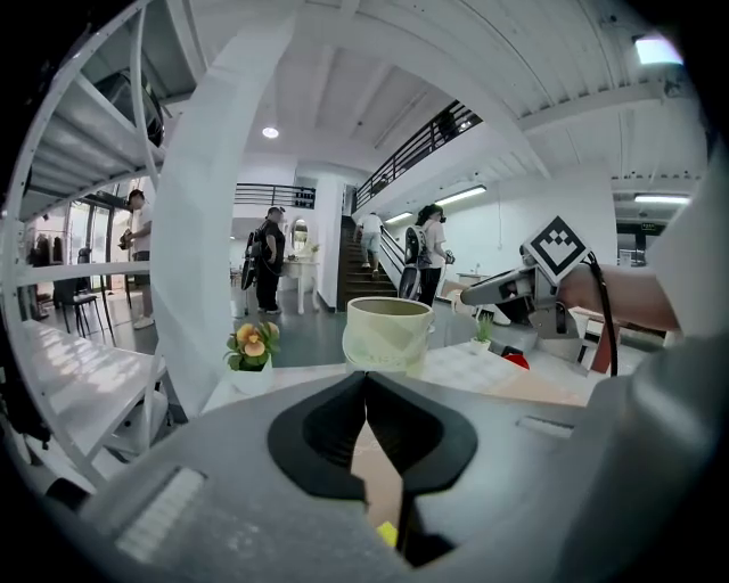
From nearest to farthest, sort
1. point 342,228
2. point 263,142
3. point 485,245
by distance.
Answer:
point 342,228
point 485,245
point 263,142

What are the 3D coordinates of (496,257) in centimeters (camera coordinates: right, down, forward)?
(242.1, -59.2, 268.3)

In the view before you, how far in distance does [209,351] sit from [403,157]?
471.8 cm

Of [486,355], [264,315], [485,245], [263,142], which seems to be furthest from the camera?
[263,142]

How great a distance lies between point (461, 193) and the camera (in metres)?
2.732

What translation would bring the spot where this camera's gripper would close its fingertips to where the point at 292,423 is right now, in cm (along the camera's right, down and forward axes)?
(-3.5, -0.3, -5.7)

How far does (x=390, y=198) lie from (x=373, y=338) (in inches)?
167.37

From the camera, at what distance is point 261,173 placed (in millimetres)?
4381

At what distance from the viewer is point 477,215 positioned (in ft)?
9.662

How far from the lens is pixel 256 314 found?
225.8 cm

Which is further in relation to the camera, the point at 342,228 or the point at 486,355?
the point at 342,228

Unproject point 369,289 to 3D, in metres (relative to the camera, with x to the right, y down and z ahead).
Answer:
(0.104, -0.005, 3.371)

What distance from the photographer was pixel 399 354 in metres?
0.281

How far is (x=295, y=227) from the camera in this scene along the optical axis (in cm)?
287.7

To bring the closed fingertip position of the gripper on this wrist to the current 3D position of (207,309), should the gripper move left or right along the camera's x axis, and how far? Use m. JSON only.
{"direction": "left", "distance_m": 0.506}

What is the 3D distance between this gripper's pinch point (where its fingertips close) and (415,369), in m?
0.233

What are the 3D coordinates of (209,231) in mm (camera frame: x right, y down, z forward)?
(-493, -186, 420)

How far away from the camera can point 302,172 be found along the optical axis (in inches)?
192.69

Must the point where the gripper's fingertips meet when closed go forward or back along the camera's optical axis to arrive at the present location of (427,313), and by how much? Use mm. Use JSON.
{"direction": "forward", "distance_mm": 190}

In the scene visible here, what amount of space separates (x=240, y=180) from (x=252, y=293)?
165.15 inches

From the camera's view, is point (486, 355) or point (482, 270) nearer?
point (486, 355)

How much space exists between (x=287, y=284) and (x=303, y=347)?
2.507 metres

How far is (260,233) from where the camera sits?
2.103 metres

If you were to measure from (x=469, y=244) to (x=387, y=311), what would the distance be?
358.1 cm

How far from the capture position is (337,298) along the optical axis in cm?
263.8

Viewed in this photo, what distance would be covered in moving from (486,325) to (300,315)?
2343 mm
